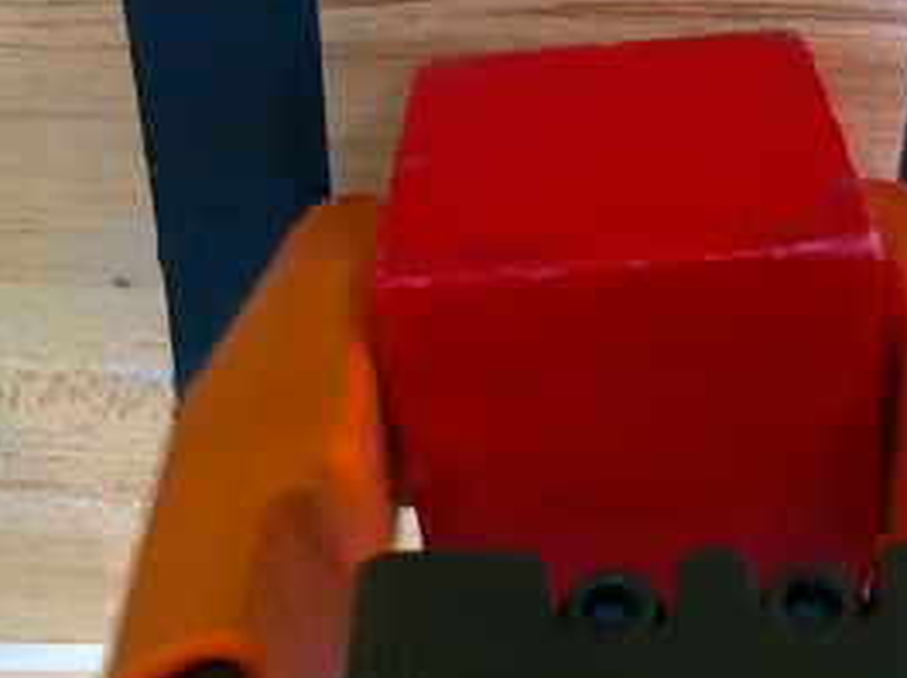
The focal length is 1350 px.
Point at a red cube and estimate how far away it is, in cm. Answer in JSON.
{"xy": [628, 268], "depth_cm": 10.4}
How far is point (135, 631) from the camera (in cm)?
8.8
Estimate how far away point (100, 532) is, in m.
0.174
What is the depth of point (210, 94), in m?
0.143
